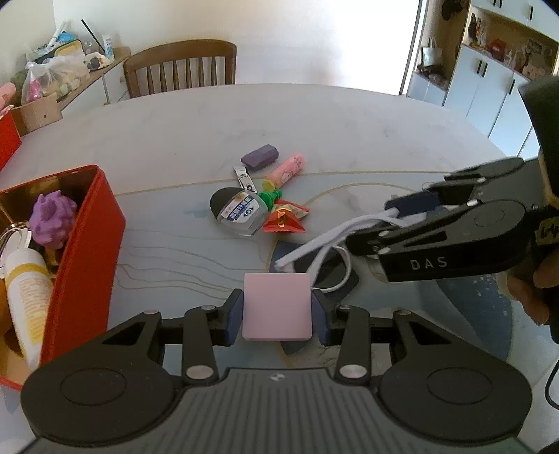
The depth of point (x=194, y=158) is 11.2 in.
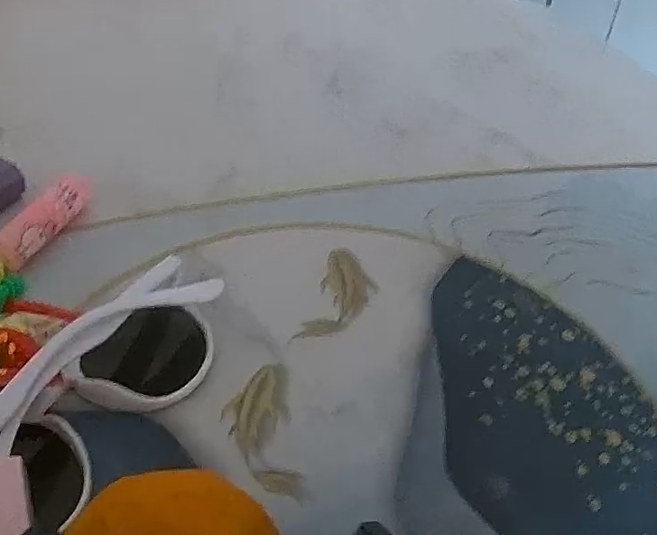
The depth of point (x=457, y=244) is 11.5 in.
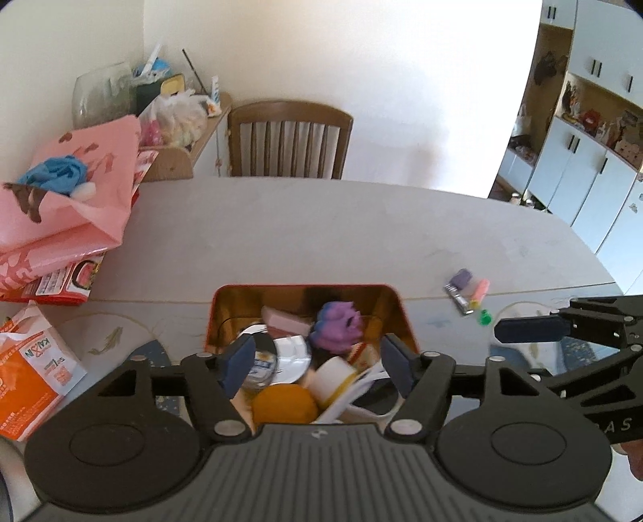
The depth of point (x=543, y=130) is 85.3 in.
